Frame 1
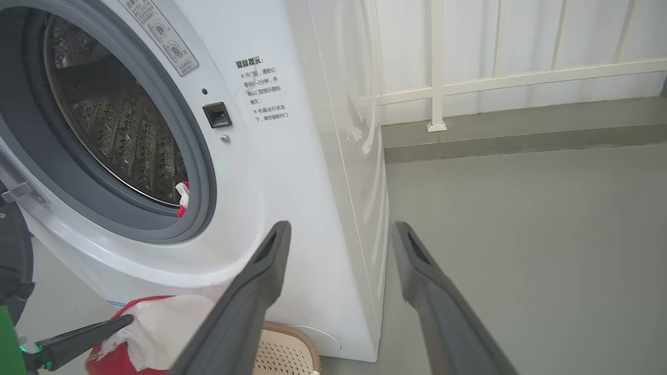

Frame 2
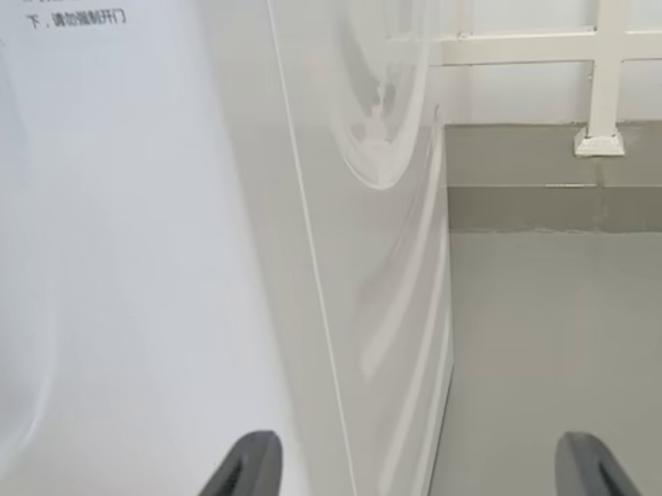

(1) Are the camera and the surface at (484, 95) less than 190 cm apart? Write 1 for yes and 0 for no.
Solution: 1
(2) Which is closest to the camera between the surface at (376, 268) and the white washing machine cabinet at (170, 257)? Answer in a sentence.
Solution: That's the white washing machine cabinet at (170, 257).
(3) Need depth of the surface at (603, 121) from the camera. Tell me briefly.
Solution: Close to 95.2 cm.
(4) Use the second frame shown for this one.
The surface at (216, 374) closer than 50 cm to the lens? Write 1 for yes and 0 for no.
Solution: 1
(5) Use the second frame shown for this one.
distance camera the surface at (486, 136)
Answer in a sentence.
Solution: It's about 107.9 cm away.
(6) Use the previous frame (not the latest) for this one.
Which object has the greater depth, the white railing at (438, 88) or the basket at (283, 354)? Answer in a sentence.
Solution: The white railing, it's more distant.
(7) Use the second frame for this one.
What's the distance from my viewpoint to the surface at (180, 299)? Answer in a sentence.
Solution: It's about 23.2 cm away.
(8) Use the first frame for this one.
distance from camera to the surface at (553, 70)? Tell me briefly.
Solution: Estimated at 81.3 cm.
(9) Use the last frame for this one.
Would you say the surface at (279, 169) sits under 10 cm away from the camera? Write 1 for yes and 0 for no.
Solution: 0
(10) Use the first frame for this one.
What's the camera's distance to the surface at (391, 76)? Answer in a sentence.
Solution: I'd say 94.3 cm.
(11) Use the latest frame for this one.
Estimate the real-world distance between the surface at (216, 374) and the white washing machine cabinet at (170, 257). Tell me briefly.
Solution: Approximately 4.8 cm.
